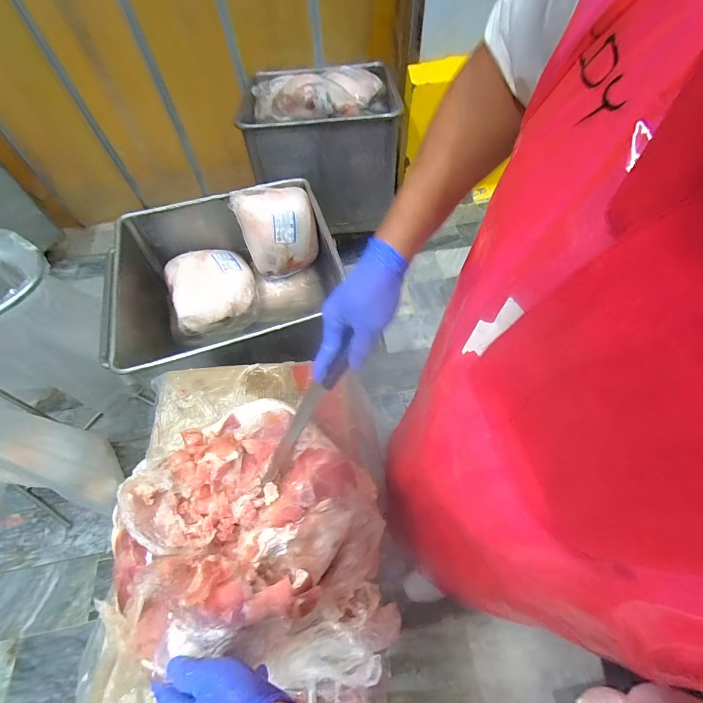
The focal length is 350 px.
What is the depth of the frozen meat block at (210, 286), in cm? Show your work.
Endpoints: (171, 300), (254, 276)
Real size: about 30.4 cm
Size in the image = sqrt((254 - 171)^2 + (300 - 276)^2) = 86 px
Distance from the camera = focal length * real size / size in the image = 350 * 30.4 / 86 = 123.7 cm
